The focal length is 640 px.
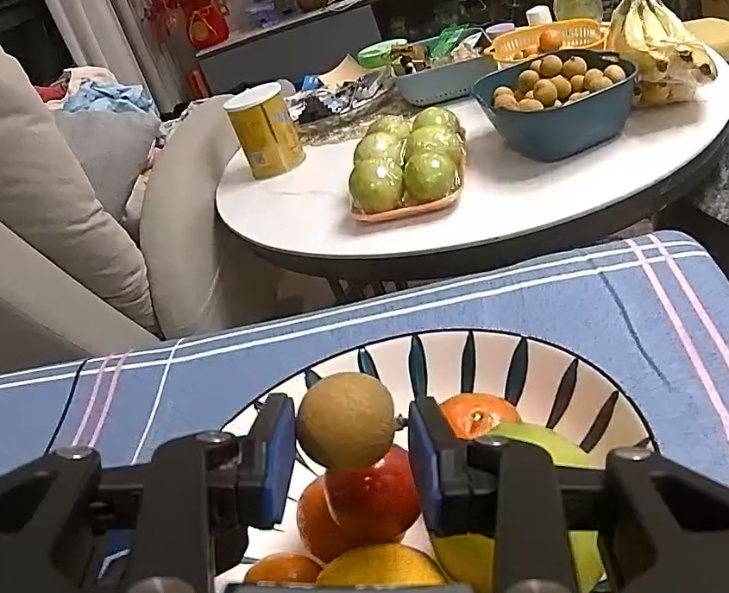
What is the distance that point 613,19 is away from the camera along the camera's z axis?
0.773 m

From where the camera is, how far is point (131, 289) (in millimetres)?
725

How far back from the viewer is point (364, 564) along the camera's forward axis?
176mm

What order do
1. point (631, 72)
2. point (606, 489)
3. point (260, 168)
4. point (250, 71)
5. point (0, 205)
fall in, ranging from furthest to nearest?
point (250, 71), point (260, 168), point (631, 72), point (0, 205), point (606, 489)

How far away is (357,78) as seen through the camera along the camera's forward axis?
108.0 cm

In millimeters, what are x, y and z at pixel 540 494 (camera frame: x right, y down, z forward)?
(24, 27, 82)

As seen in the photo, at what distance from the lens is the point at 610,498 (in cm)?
8.6

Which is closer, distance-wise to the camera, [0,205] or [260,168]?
[0,205]

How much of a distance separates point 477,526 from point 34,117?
0.607m

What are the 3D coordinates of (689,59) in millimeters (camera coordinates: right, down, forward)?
(359, -254, 605)

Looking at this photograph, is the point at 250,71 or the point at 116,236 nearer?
the point at 116,236

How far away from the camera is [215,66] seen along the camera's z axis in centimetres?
227.4

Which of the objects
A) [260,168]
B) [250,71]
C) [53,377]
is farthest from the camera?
[250,71]

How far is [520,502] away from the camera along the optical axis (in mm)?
80

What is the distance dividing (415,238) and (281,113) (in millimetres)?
349

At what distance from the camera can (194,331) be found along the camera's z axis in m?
0.794

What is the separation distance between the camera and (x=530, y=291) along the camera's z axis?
0.329 m

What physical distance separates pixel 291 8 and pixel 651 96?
188.1 cm

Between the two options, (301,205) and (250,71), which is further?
(250,71)

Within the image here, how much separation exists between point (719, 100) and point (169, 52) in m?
2.192

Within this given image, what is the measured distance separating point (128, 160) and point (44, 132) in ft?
0.705

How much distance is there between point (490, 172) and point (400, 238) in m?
0.146

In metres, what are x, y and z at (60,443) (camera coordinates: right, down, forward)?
(-0.179, 0.089, 0.344)
